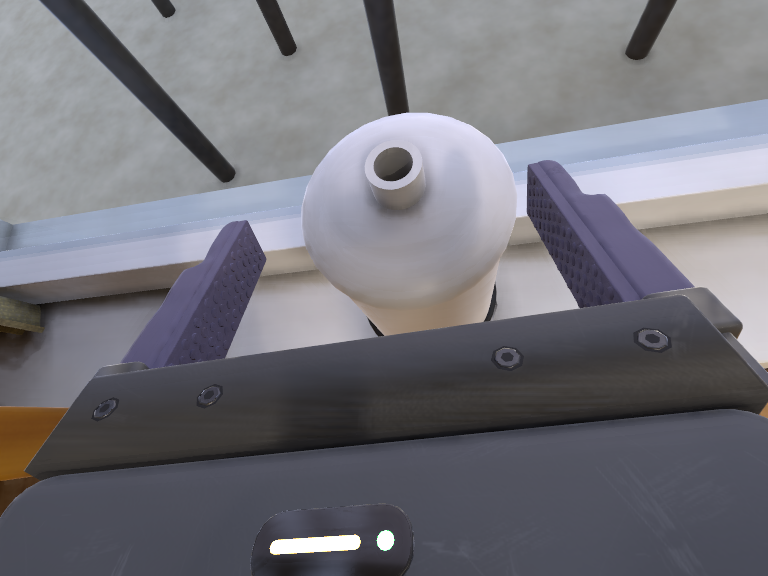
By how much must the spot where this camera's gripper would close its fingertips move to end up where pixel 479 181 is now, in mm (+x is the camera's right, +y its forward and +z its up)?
(55, 74, 34)

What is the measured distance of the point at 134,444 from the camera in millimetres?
62

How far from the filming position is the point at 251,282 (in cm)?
14.5

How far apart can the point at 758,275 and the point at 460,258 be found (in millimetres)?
493

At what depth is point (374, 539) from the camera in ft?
0.141

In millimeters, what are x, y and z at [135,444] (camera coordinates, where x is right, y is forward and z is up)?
(-40, 62, -25)

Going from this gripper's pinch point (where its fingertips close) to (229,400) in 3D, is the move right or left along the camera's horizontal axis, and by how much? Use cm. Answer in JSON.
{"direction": "left", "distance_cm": 2.7}

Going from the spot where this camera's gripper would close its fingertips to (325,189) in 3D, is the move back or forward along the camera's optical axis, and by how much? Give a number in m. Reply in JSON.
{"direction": "forward", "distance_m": 0.092}

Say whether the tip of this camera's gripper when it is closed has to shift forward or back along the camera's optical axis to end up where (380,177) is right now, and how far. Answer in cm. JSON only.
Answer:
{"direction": "forward", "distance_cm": 7.8}

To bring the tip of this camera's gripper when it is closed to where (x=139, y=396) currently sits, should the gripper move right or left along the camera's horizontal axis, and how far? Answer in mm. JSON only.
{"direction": "left", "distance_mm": 45}

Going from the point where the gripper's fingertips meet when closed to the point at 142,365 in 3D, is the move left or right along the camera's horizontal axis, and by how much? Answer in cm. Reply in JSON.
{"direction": "left", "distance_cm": 5.9}

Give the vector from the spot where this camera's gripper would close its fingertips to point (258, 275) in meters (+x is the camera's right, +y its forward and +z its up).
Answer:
(-0.051, 0.003, -0.023)

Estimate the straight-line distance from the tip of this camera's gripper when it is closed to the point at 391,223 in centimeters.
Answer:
7.5

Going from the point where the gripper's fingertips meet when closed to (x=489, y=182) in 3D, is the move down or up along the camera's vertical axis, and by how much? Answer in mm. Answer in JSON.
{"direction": "up", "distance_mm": 33}

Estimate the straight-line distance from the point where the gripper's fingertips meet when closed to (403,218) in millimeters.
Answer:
76

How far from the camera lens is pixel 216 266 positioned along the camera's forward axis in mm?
128

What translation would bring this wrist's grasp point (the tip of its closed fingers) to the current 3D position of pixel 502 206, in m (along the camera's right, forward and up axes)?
(0.069, 0.075, 0.019)

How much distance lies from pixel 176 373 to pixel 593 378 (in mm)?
71

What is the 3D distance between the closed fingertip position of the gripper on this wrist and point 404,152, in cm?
8.1

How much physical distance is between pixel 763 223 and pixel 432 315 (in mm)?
514
